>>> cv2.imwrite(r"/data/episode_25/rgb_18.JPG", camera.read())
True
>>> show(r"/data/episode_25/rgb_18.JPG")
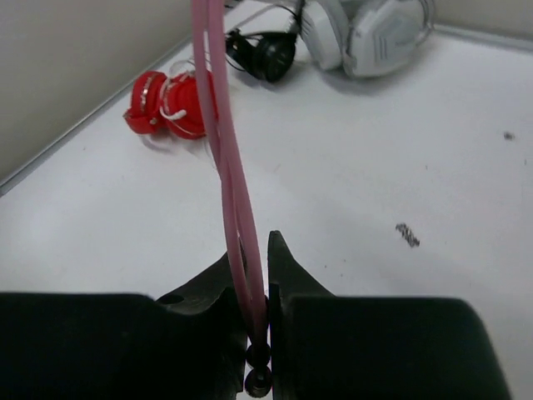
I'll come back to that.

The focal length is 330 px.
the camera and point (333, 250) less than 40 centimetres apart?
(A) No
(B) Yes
B

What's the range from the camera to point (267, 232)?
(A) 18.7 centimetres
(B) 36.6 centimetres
B

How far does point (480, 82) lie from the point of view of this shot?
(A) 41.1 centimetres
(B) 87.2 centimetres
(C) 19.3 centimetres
A

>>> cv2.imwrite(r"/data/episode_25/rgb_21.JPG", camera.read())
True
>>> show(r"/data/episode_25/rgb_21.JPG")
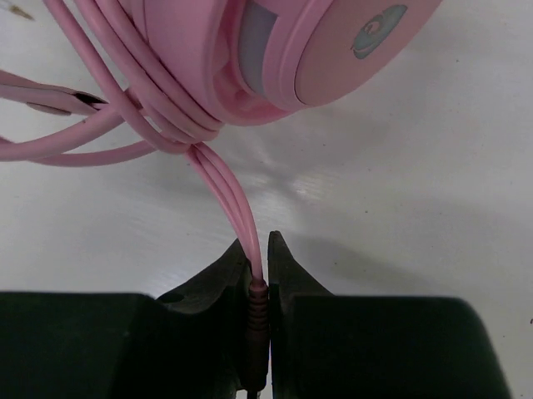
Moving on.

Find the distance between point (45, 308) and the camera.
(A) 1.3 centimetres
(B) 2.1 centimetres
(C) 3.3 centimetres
C

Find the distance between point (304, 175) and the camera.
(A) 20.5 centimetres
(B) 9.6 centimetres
A

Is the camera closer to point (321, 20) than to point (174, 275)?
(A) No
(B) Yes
B

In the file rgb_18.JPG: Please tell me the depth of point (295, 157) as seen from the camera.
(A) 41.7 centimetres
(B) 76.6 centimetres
A

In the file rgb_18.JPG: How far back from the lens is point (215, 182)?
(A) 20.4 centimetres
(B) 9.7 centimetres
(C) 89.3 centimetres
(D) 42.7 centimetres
D

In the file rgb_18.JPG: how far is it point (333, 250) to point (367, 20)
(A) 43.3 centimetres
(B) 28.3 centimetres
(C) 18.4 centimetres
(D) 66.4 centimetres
B

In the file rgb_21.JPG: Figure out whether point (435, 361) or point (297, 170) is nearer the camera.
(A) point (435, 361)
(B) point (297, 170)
A

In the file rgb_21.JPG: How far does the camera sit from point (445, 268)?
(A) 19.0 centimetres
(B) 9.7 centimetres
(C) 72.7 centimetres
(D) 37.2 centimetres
A

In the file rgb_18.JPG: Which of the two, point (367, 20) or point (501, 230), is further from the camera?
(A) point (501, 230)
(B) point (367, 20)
B

